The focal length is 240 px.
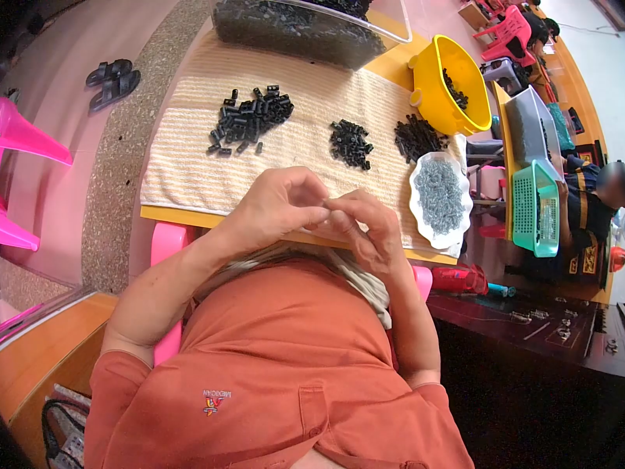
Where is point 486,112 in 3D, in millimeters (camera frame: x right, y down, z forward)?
(369, -267, 368)

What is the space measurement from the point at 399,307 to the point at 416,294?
3.3cm

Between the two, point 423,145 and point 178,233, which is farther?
point 423,145

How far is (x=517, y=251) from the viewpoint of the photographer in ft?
4.538

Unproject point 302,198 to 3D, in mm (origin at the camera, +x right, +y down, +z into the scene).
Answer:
(-13, -45, 297)

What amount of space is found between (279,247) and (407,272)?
200 mm

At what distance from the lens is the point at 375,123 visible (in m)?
0.381

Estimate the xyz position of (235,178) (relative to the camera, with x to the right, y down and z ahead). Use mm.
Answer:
(-106, -77, 314)

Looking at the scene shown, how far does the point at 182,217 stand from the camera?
292mm

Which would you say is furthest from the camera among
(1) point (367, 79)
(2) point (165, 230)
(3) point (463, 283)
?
(3) point (463, 283)

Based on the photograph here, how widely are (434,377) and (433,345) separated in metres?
0.063

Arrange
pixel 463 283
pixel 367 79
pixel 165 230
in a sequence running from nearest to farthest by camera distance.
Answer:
pixel 165 230
pixel 367 79
pixel 463 283

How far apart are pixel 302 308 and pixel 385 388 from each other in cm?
13.8

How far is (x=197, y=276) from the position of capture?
24.8cm

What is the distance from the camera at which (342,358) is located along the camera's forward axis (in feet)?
0.820

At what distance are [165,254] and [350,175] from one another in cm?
29.9

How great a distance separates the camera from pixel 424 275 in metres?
0.435

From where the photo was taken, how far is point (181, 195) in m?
0.290

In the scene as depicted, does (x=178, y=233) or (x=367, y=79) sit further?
(x=367, y=79)

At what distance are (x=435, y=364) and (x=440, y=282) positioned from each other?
2.523 feet

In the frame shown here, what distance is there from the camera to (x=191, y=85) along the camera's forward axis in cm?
28.4

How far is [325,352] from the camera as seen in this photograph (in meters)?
0.246
